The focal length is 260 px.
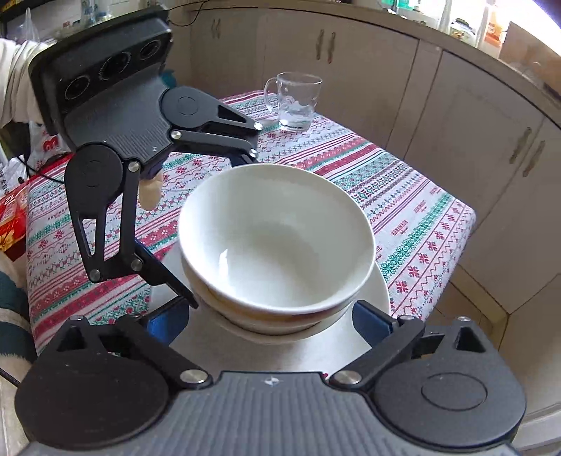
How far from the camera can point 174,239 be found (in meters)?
0.265

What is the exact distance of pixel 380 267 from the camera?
26.0 cm

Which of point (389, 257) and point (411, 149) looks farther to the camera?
point (411, 149)

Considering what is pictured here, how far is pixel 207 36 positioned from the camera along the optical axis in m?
1.253

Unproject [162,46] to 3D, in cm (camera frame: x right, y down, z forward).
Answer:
(-7.4, -13.1, 12.7)

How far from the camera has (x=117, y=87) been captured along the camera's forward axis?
0.430 feet

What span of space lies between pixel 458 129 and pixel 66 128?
3.044ft

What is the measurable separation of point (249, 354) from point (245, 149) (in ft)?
0.499

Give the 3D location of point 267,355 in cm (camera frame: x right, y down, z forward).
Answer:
(-0.4, 8.1, 17.5)

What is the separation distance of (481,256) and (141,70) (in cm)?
107.7

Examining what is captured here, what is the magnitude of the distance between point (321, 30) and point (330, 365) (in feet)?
3.633

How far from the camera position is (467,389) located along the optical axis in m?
0.041

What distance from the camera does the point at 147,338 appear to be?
0.073m

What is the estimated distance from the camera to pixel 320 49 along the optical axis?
2.731 feet

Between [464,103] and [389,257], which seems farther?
[464,103]

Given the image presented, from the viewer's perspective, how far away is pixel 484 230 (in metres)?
0.698

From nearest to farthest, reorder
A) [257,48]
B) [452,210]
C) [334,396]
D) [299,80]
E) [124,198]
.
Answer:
[334,396] → [124,198] → [452,210] → [299,80] → [257,48]

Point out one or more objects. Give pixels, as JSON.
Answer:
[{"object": "red packet", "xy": [11, 218]}, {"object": "plate", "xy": [379, 291]}, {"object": "clear glass mug", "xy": [296, 102]}]
